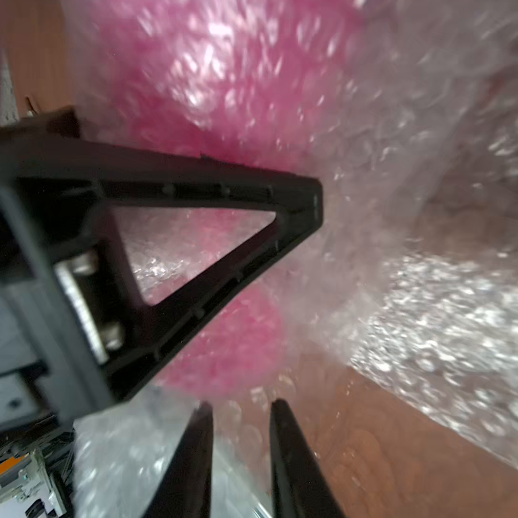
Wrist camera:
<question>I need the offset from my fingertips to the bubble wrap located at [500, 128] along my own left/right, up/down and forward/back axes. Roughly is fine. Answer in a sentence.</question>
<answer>Relative to the gripper's fingertips, the bubble wrap located at [500, 128] is positioned 7 cm right, 7 cm up and 4 cm forward.</answer>
